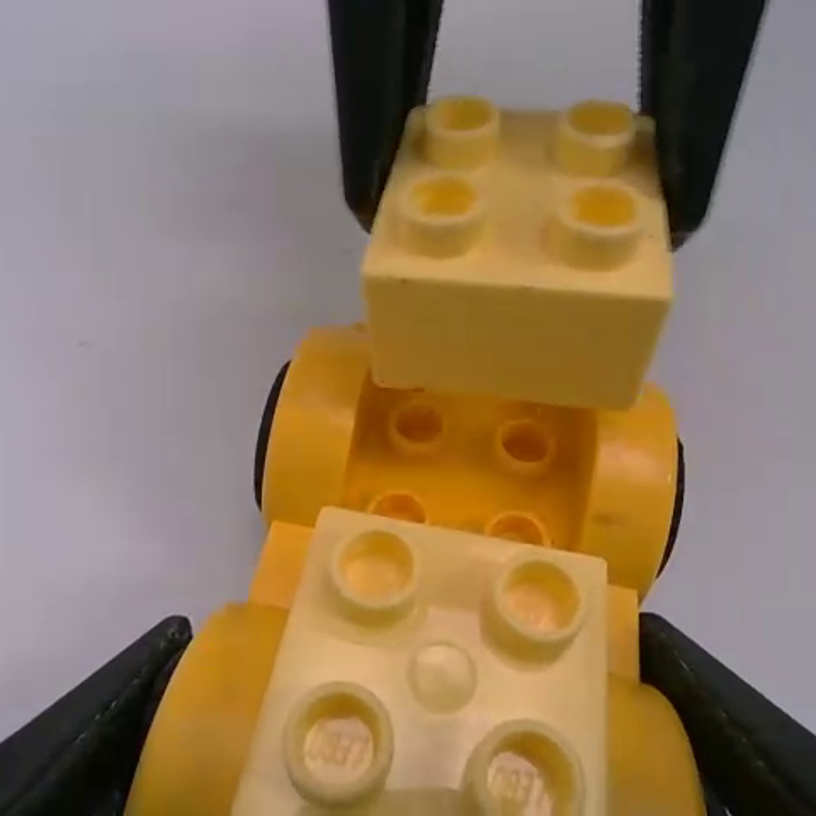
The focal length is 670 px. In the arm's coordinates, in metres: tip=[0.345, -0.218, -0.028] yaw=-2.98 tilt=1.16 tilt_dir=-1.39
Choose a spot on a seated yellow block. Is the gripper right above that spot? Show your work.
Seated yellow block: pixel (439, 668)
Going straight down, the gripper lands at: (402, 655)
Error right in the image ~ 0.005 m
Error up in the image ~ -0.013 m
Image right, in the arm's axes = (cos(yaw), sin(yaw)) = (cos(-2.98), sin(-2.98)) = (-0.987, -0.161)
Image up, in the arm's axes = (-sin(yaw), cos(yaw)) = (0.161, -0.987)
Move = error right * image right + error up * image up = 0.005 * (-0.987, -0.161) + (-0.013) * (0.161, -0.987) = (-0.007, 0.012) m
Goal = tip + move = (0.345, -0.218) + (-0.007, 0.012) = (0.338, -0.206) m
Distance to move = sqrt((-0.007)**2 + 0.012**2) = 0.014 m
Lined up (within 0.02 m)? 0.014 < 0.02, so yes
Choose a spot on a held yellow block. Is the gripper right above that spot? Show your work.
Held yellow block: pixel (512, 334)
Going straight down, the gripper lands at: (402, 655)
Error right in the image ~ 0.014 m
Error up in the image ~ 0.019 m
Image right, in the arm's axes = (cos(yaw), sin(yaw)) = (cos(-2.98), sin(-2.98)) = (-0.987, -0.161)
Image up, in the arm's axes = (-sin(yaw), cos(yaw)) = (0.161, -0.987)
Move = error right * image right + error up * image up = 0.014 * (-0.987, -0.161) + 0.019 * (0.161, -0.987) = (-0.011, -0.021) m
Goal = tip + move = (0.345, -0.218) + (-0.011, -0.021) = (0.334, -0.239) m
Distance to move = sqrt((-0.011)**2 + (-0.021)**2) = 0.024 m
Lined up (within 0.02 m)? 0.024 >= 0.02, so no
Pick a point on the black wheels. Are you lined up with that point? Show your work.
Black wheels: pixel (677, 517)
Going straight down, the gripper lands at: (402, 655)
Error right in the image ~ 0.041 m
Error up in the image ~ 0.016 m
Image right, in the arm's axes = (cos(yaw), sin(yaw)) = (cos(-2.98), sin(-2.98)) = (-0.987, -0.161)
Image up, in the arm's axes = (-sin(yaw), cos(yaw)) = (0.161, -0.987)
Move = error right * image right + error up * image up = 0.041 * (-0.987, -0.161) + 0.016 * (0.161, -0.987) = (-0.038, -0.022) m
Goal = tip + move = (0.345, -0.218) + (-0.038, -0.022) = (0.307, -0.240) m
Distance to move = sqrt((-0.038)**2 + (-0.022)**2) = 0.044 m
Lined up (within 0.02 m)? 0.044 >= 0.02, so no
